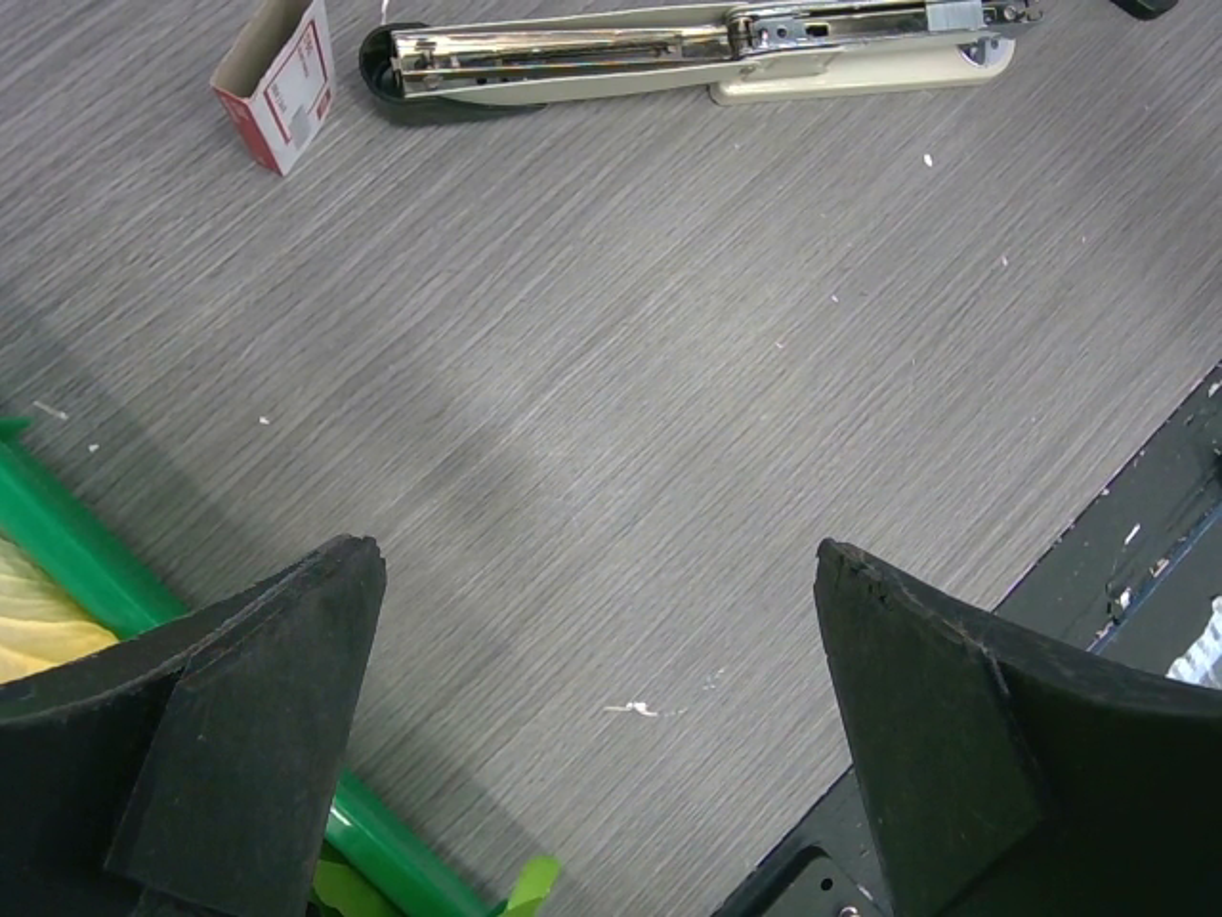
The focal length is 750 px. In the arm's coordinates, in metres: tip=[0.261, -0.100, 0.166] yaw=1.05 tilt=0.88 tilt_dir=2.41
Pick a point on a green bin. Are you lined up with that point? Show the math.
Green bin: at (67, 554)
Going straight down, the gripper lands at: (503, 498)
Error right in the image ≈ -0.128 m
Error up in the image ≈ -0.009 m
Image right, in the arm's axes = (cos(yaw), sin(yaw)) = (cos(1.05), sin(1.05)) = (0.498, 0.867)
Image up, in the arm's axes = (-sin(yaw), cos(yaw)) = (-0.867, 0.498)
Move = error right × image right + error up × image up = -0.128 × (0.498, 0.867) + (-0.009) × (-0.867, 0.498) = (-0.056, -0.115) m
New position = tip + move = (0.261, -0.100) + (-0.056, -0.115) = (0.205, -0.215) m
Distance to move = √((-0.056)² + (-0.115)²) = 0.128 m
Lined up (within 0.02 m)? 0.128 ≥ 0.02, so no
